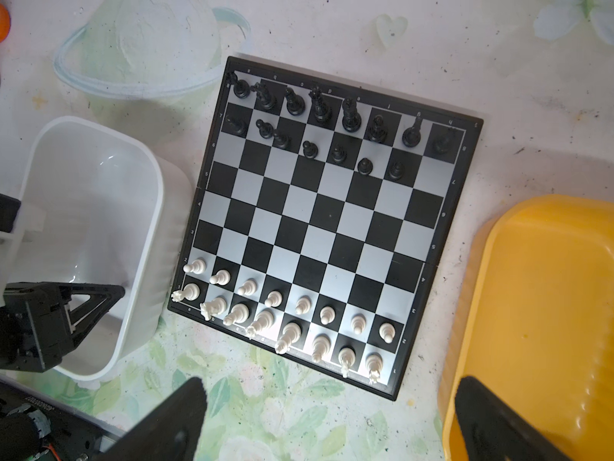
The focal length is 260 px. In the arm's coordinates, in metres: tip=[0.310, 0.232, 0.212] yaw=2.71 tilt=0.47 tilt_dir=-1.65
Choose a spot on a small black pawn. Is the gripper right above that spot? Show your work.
Small black pawn: pixel (308, 146)
Where the gripper would land: (357, 289)
Gap right in the picture ≈ -0.049 m
Gap up in the picture ≈ 0.137 m
Picture right, in the arm's axes = (cos(yaw), sin(yaw)) = (cos(2.71), sin(2.71)) = (-0.908, 0.418)
Picture up, in the arm's axes = (-sin(yaw), cos(yaw)) = (-0.418, -0.908)
Move = gap right × picture right + gap up × picture up = -0.049 × (-0.908, 0.418) + 0.137 × (-0.418, -0.908) = (-0.013, -0.145) m
Target = tip + move = (0.310, 0.232) + (-0.013, -0.145) = (0.297, 0.087) m
Distance to move = √((-0.013)² + (-0.145)²) = 0.146 m
Lined up (within 0.02 m)? 0.146 ≥ 0.02, so no
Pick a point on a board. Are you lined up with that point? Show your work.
Board: pixel (336, 236)
Where the gripper would land: (357, 289)
Gap right in the picture ≈ -0.023 m
Gap up in the picture ≈ 0.053 m
Picture right, in the arm's axes = (cos(yaw), sin(yaw)) = (cos(2.71), sin(2.71)) = (-0.908, 0.418)
Picture up, in the arm's axes = (-sin(yaw), cos(yaw)) = (-0.418, -0.908)
Move = gap right × picture right + gap up × picture up = -0.023 × (-0.908, 0.418) + 0.053 × (-0.418, -0.908) = (-0.001, -0.058) m
Target = tip + move = (0.310, 0.232) + (-0.001, -0.058) = (0.309, 0.174) m
Distance to move = √((-0.001)² + (-0.058)²) = 0.058 m
Lined up (within 0.02 m)? 0.058 ≥ 0.02, so no
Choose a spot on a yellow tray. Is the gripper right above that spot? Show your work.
Yellow tray: pixel (580, 333)
Where the gripper would land: (357, 289)
Gap right in the picture ≈ 0.220 m
Gap up in the picture ≈ -0.037 m
Picture right, in the arm's axes = (cos(yaw), sin(yaw)) = (cos(2.71), sin(2.71)) = (-0.908, 0.418)
Picture up, in the arm's axes = (-sin(yaw), cos(yaw)) = (-0.418, -0.908)
Move = gap right × picture right + gap up × picture up = 0.220 × (-0.908, 0.418) + (-0.037) × (-0.418, -0.908) = (-0.184, 0.126) m
Target = tip + move = (0.310, 0.232) + (-0.184, 0.126) = (0.126, 0.358) m
Distance to move = √((-0.184)² + 0.126²) = 0.223 m
Lined up (within 0.02 m)? 0.223 ≥ 0.02, so no
